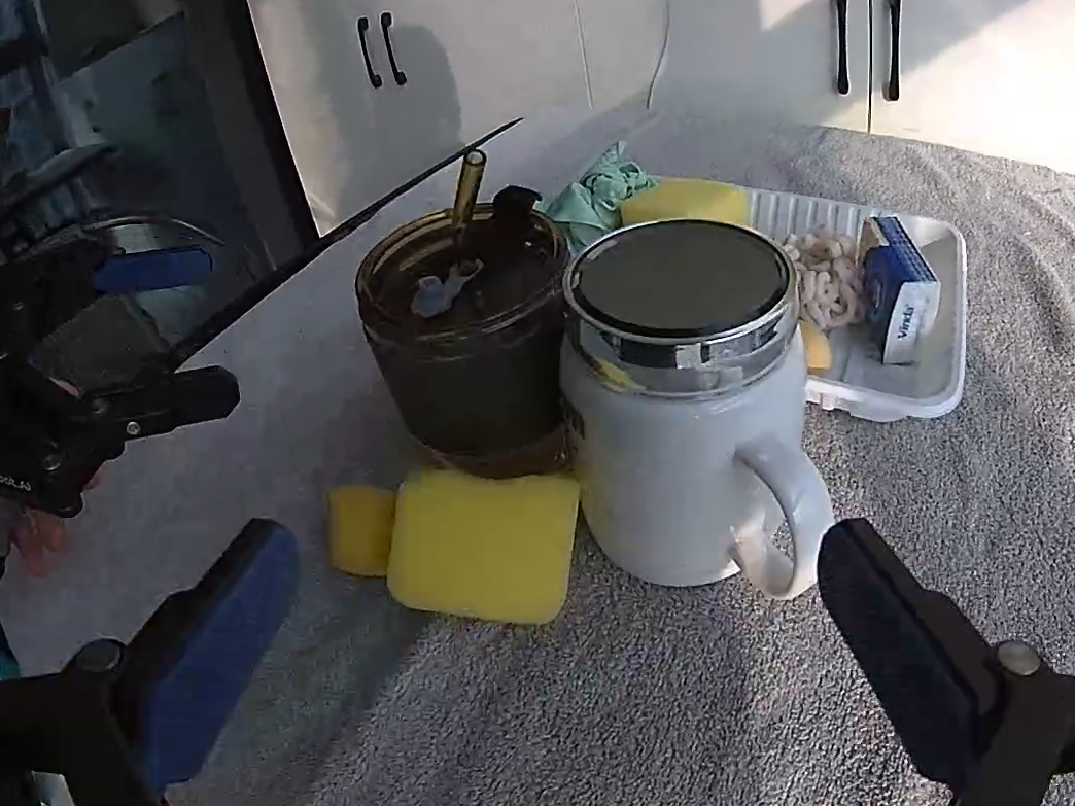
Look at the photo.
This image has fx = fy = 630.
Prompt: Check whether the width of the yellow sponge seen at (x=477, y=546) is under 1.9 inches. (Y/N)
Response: N

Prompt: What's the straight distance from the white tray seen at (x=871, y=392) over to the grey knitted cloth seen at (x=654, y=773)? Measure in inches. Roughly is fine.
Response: 7 inches

